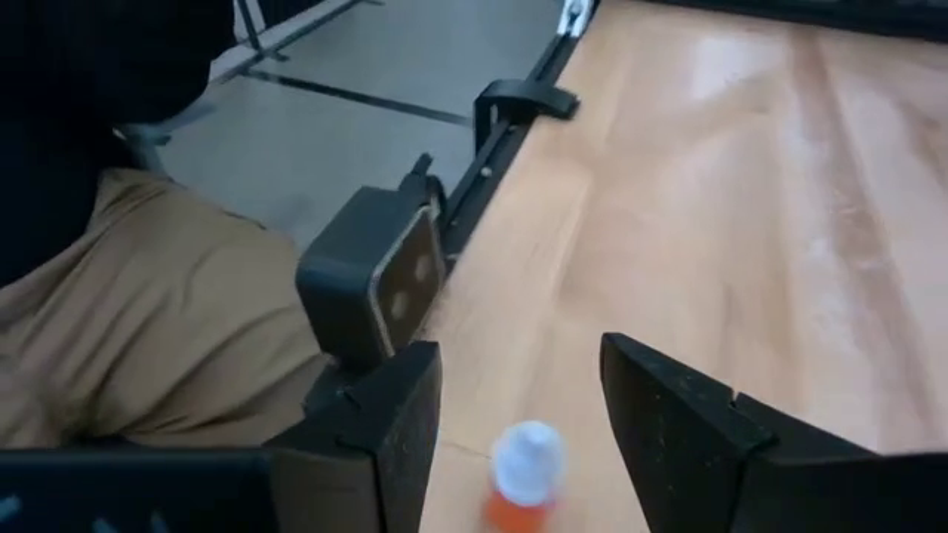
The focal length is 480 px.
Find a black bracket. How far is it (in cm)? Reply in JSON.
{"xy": [514, 101], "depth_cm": 30.0}
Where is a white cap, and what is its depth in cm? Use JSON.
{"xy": [528, 465], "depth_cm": 10.9}
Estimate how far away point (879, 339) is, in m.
0.189
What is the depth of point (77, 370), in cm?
40.7
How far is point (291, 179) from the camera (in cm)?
150.4
